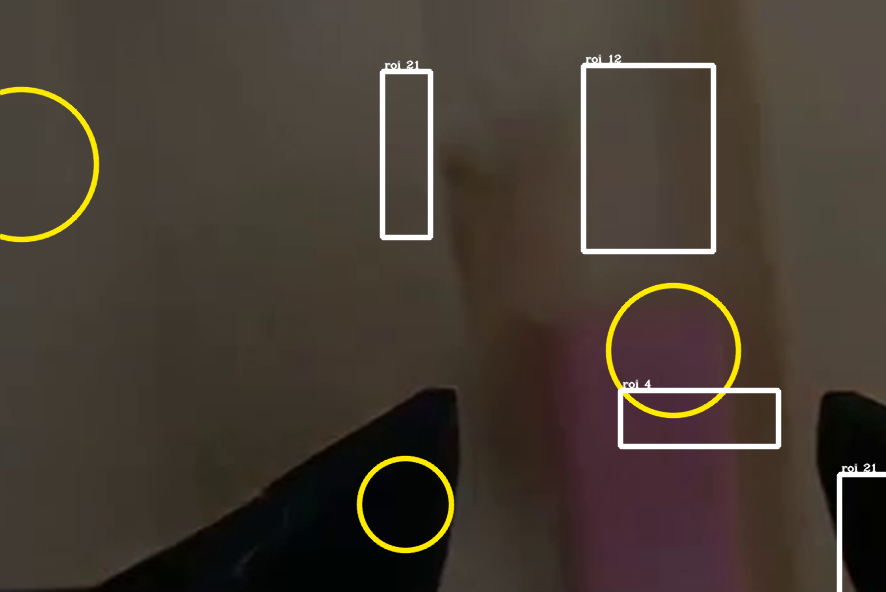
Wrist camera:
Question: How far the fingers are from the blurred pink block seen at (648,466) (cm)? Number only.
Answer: 2.0

